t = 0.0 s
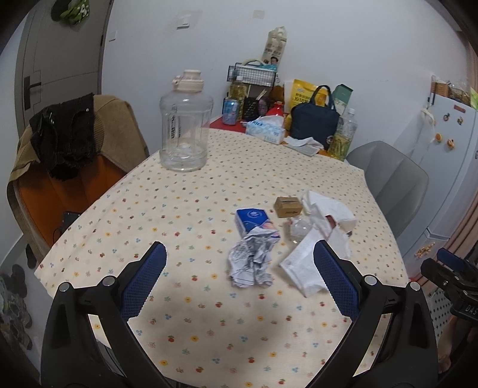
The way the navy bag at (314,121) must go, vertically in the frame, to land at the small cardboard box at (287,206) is down.
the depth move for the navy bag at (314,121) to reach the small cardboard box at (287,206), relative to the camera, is closer
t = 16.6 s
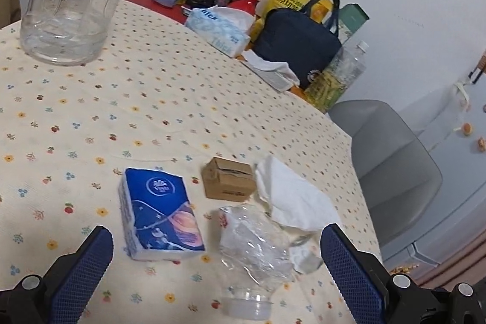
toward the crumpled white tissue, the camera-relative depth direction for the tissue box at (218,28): closer
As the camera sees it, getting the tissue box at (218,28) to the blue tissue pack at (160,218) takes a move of 2 in to the left, 13 in down and 14 in back.
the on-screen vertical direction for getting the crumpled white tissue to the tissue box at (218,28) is up
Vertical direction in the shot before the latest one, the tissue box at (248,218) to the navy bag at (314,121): up.
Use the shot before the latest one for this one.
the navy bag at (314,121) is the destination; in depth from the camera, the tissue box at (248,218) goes farther
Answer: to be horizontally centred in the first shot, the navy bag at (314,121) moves left.
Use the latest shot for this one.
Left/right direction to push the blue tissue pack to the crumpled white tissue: right.
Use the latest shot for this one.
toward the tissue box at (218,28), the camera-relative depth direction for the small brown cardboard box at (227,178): farther
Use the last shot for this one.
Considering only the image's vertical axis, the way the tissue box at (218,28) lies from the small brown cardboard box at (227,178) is up.
